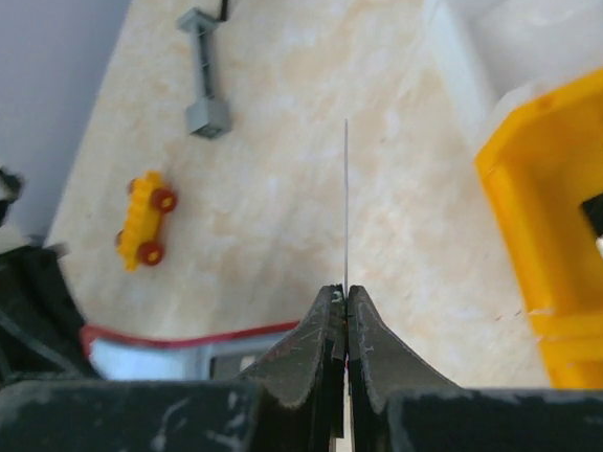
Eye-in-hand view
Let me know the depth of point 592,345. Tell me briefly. Close to 19.9 cm.
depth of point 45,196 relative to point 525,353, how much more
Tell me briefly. 47.4 cm behind.
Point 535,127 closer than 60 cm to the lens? Yep.
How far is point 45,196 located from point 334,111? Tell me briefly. I get 55.9 cm.
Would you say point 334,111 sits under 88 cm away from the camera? Yep.
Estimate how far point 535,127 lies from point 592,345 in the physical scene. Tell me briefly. Just about 11.8 cm.
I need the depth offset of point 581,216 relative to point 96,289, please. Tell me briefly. Estimated -36.6 cm.
